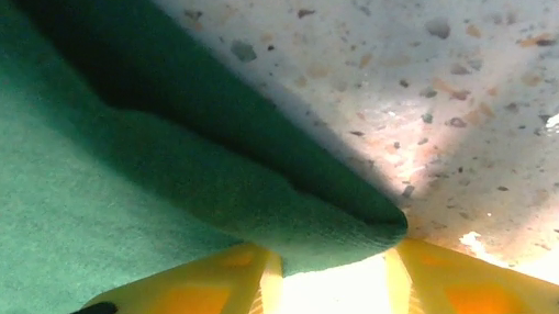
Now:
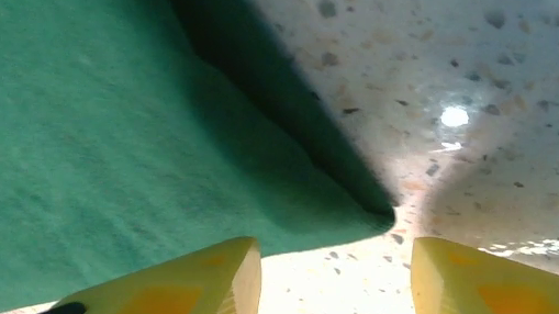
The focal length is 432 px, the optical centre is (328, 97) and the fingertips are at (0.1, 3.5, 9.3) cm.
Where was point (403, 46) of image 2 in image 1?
[342, 76]
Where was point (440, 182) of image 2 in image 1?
[419, 201]
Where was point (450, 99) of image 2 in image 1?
[409, 120]
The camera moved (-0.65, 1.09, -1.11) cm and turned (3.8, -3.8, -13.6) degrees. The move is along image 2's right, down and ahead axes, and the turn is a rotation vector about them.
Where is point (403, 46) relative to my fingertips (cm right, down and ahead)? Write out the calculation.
Match in image 1: (342, 76)
Lens distortion: small
With the camera's turn undone = (342, 76) rotated by (-3.8, 3.8, 13.6) degrees = (372, 112)
Shift in y = 112 - 46 = 66 px
Pixels from centre = 112 - 97 = 15 px
Depth = (focal length · move down - pixels from centre · move ahead) / shift = (432 · 1.09 - 15 · (-1.11)) / 66 = (470.88 - (-16.65)) / 66 = 487.53 / 66 = 7.4 cm
Right of the camera = (x - centre x) · depth / focal length = (403 - 328) · 7.4 / 432 = 1.3 cm
Down from the camera = (y - centre y) · depth / focal length = (46 - 97) · 7.4 / 432 = -0.9 cm
Offset = (right, down, depth) - fingertips = (1.3, -0.9, 7.4) - (0.1, 3.5, 9.3) = (1.2, -4.4, -1.9) cm
If I closed now, would that point be between the fingertips? no
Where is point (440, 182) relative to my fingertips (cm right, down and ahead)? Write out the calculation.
Match in image 1: (419, 201)
Lens distortion: small
With the camera's turn undone = (419, 201) rotated by (-3.8, 3.8, 13.6) degrees = (420, 256)
Shift in y = 256 - 182 = 74 px
Pixels from centre = 256 - 97 = 159 px
Depth = (focal length · move down - pixels from centre · move ahead) / shift = (432 · 1.09 - 159 · (-1.11)) / 74 = (470.88 - (-176.49)) / 74 = 647.37 / 74 = 8.7 cm
Right of the camera = (x - centre x) · depth / focal length = (440 - 328) · 8.7 / 432 = 2.3 cm
Down from the camera = (y - centre y) · depth / focal length = (182 - 97) · 8.7 / 432 = 1.7 cm
Offset = (right, down, depth) - fingertips = (2.3, 1.7, 8.7) - (0.1, 3.5, 9.3) = (2.2, -1.8, -0.6) cm
If I closed now, would that point be between the fingertips? maybe
